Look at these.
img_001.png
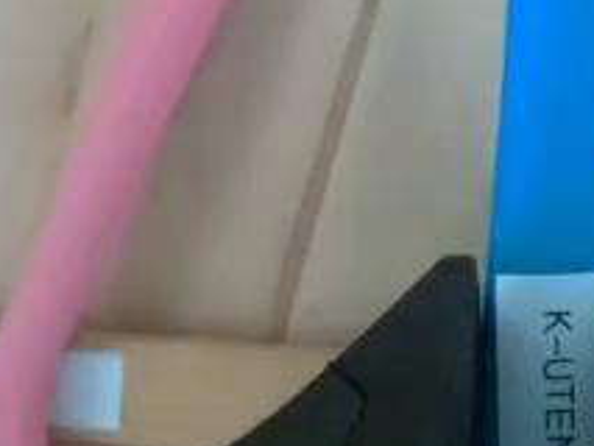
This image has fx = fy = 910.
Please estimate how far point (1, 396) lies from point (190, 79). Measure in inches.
Straight-line distance, point (1, 396) to point (190, 79): 2.3 inches.

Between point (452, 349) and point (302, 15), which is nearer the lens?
When point (302, 15) and point (452, 349) are compared by distance to the camera, the closer is point (452, 349).

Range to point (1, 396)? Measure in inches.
The picture puts point (1, 396) at a depth of 6.1 inches.

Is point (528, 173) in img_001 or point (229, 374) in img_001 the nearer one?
Between point (229, 374) in img_001 and point (528, 173) in img_001, the nearer to the camera turns out to be point (528, 173) in img_001.

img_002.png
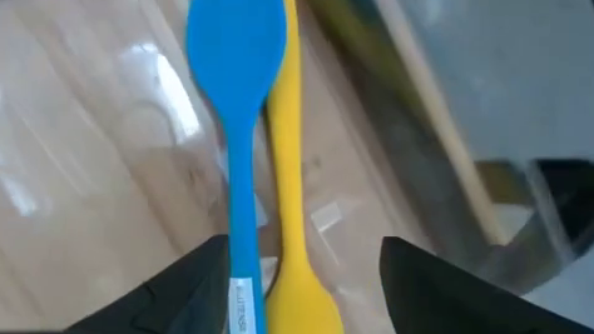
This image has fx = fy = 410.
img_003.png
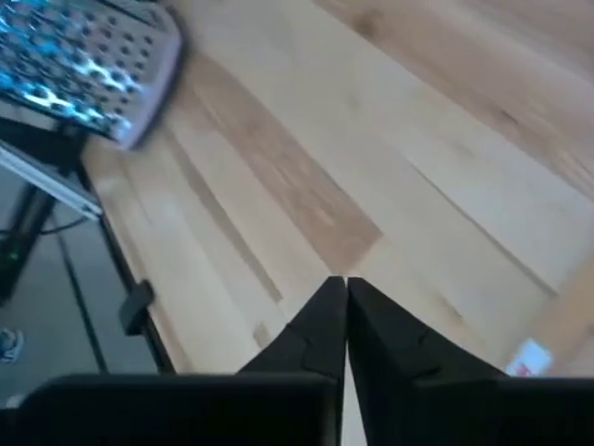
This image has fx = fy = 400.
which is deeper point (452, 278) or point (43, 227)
For point (452, 278) versus point (43, 227), the deeper object is point (43, 227).

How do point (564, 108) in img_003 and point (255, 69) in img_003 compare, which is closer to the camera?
Between point (564, 108) in img_003 and point (255, 69) in img_003, the one that comes first in depth is point (564, 108) in img_003.

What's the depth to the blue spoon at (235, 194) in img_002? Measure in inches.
Relative to the camera, the blue spoon at (235, 194) in img_002 sits at a depth of 6.7 inches.

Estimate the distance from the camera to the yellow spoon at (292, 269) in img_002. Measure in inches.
The distance between the camera and the yellow spoon at (292, 269) in img_002 comes out to 7.2 inches.

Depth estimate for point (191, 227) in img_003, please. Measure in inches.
Relative to the camera, point (191, 227) in img_003 sits at a depth of 15.1 inches.

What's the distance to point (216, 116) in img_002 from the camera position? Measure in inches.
Seen from the camera, point (216, 116) in img_002 lies at a depth of 7.2 inches.

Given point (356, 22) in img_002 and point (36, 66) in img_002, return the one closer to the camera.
Comparing point (356, 22) in img_002 with point (36, 66) in img_002, the nearer to the camera is point (36, 66) in img_002.

